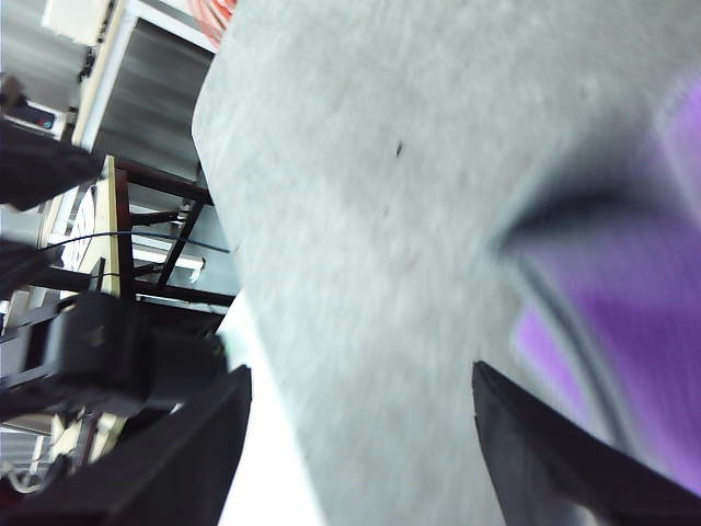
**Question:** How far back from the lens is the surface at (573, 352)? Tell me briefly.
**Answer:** Looks like 17.4 cm.

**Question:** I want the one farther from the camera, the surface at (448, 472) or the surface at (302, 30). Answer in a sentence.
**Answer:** My answer is the surface at (302, 30).

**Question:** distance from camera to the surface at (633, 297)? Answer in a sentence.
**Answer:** I'd estimate 16.0 cm.

